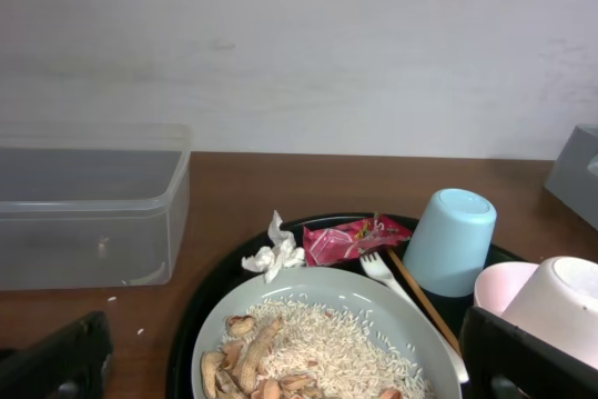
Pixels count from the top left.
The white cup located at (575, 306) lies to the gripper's right.
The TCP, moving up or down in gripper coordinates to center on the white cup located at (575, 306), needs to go 9.2 cm down.
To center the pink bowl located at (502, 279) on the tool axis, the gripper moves 18.7 cm to the right and 12.8 cm down.
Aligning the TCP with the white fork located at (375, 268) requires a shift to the right.
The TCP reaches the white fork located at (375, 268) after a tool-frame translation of 8.8 cm to the right, 15.1 cm down and 22.9 cm forward.
